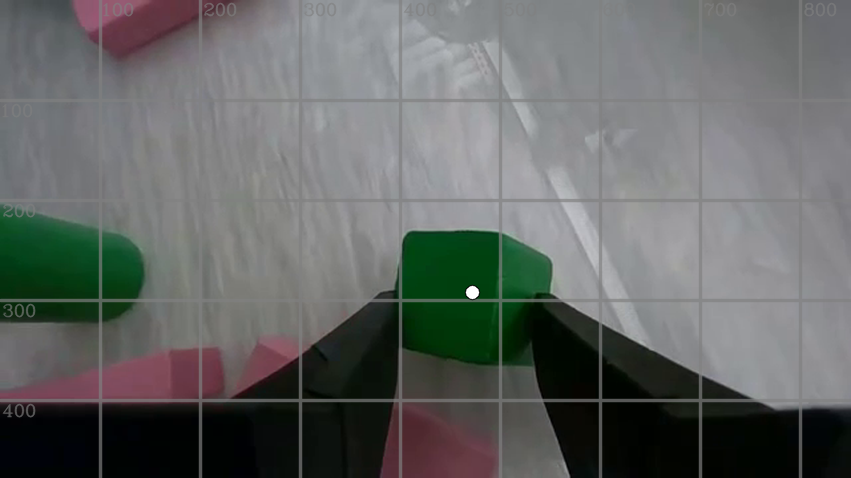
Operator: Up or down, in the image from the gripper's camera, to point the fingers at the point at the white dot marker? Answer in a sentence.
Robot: Go up to aim at the point at the white dot marker.
